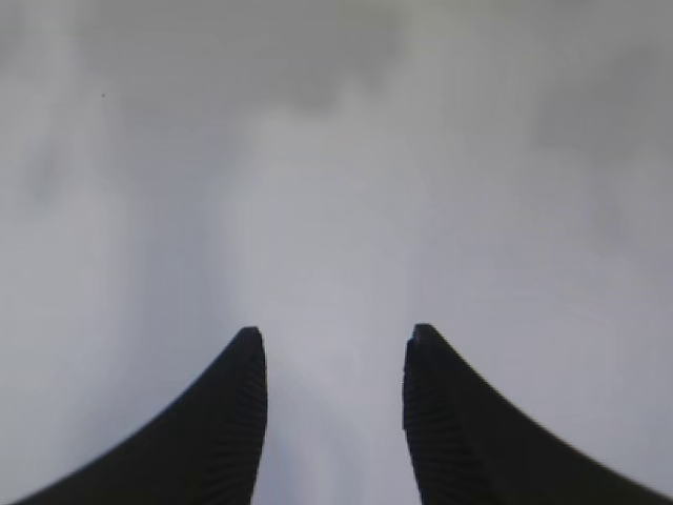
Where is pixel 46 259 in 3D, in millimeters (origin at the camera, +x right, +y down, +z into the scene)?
(-157, 14, 280)

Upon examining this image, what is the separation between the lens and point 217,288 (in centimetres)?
29.0

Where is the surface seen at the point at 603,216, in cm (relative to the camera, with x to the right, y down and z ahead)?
(15.4, -1.0, 30.3)

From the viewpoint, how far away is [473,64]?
284 millimetres

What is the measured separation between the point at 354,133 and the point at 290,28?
6.4 centimetres

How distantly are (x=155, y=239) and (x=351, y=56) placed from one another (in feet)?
0.478

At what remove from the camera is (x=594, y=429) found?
32.3cm

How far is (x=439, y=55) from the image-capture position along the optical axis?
28.2 centimetres

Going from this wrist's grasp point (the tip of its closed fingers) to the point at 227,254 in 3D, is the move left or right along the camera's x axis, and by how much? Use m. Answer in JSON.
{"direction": "left", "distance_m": 0.061}

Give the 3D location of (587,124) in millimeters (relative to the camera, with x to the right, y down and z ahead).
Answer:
(140, -61, 294)

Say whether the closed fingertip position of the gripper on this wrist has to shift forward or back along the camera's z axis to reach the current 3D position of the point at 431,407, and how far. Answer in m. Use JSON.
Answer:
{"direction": "back", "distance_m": 0.026}

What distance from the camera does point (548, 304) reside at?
30.8 cm

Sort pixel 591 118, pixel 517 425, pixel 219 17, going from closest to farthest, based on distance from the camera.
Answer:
pixel 517 425
pixel 219 17
pixel 591 118

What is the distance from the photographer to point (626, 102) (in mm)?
294

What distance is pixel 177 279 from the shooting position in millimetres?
288

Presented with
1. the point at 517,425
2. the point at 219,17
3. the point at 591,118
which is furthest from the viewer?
the point at 591,118

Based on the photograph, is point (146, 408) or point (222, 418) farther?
point (146, 408)

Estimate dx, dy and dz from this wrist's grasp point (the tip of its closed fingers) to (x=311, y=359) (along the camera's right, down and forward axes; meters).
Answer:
(-0.015, 0.048, 0.180)

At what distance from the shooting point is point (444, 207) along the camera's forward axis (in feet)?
0.965

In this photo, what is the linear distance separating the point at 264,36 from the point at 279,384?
194mm

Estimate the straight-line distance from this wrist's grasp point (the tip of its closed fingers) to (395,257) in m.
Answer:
0.179

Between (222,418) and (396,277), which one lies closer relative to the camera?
(222,418)

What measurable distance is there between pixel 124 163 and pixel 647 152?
11.51 inches

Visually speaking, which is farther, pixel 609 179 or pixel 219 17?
pixel 609 179

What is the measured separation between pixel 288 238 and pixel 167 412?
0.683 ft

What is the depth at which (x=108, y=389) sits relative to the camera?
0.963 ft

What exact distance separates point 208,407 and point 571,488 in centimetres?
5.3
